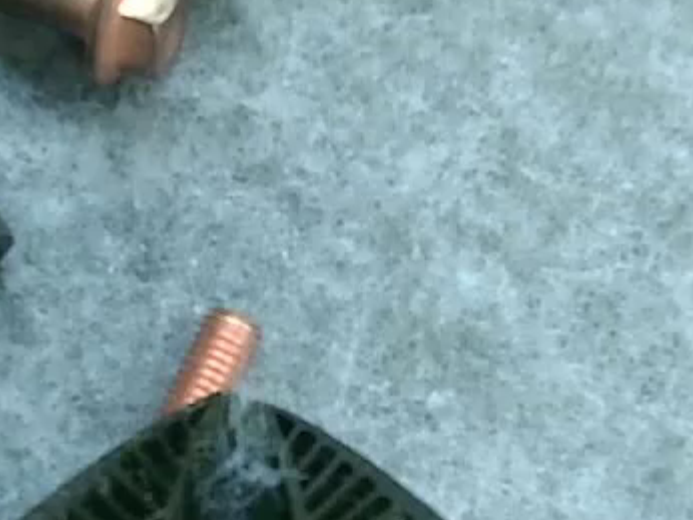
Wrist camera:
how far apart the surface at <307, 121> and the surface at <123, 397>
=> ~5.1 centimetres
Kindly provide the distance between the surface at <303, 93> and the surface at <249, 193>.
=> ~1.8 centimetres
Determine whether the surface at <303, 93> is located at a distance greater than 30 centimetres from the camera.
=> No
